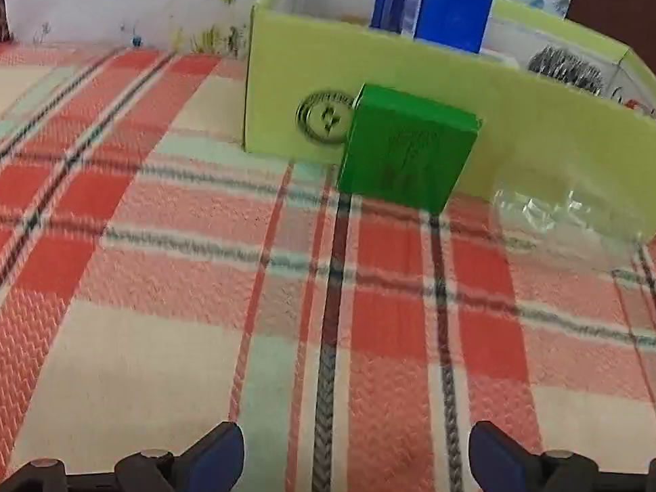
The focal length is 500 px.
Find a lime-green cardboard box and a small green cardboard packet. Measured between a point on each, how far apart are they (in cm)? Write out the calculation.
Lime-green cardboard box: at (627, 153), depth ≈ 24.8 cm
Small green cardboard packet: at (405, 150), depth ≈ 24.4 cm
Gap across the image ≈ 13.1 cm
Depth gap = 24.8 - 24.4 = 0.4 cm
Straight-line distance = √(gap across the image² + depth gap²) = √(13.1² + 0.4²) = 13.1 cm
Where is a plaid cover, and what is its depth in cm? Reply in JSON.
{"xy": [59, 263], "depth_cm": 20.0}
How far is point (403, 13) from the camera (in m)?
0.268
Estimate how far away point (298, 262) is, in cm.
22.9
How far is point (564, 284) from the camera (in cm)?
26.6
